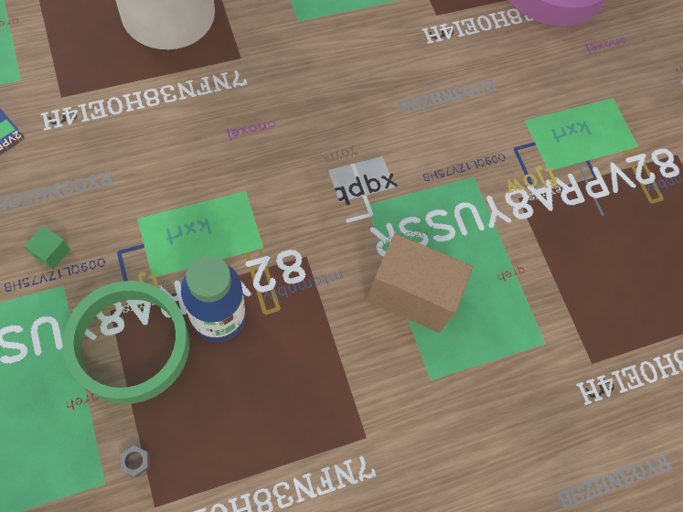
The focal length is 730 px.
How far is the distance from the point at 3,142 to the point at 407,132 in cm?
35.6

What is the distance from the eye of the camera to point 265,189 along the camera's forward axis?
0.634 metres

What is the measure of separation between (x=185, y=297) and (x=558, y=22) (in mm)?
462

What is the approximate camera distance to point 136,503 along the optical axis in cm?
53.4

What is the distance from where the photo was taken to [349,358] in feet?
1.926

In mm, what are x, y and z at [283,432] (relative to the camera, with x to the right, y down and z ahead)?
(-45, 136, 562)

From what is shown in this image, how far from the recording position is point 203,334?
0.567 m

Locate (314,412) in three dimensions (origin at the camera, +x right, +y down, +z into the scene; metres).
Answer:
(-0.021, 0.123, 0.569)

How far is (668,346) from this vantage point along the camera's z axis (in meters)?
0.615

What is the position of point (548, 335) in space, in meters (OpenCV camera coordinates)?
(0.173, 0.066, 0.609)

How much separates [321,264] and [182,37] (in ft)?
0.822

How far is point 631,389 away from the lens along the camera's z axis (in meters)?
0.598

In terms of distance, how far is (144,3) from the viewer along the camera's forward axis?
0.618 m

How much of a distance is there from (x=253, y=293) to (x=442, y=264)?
0.158 metres

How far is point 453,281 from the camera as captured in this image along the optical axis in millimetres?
554

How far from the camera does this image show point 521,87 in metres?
0.696

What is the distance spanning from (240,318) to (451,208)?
0.214 m
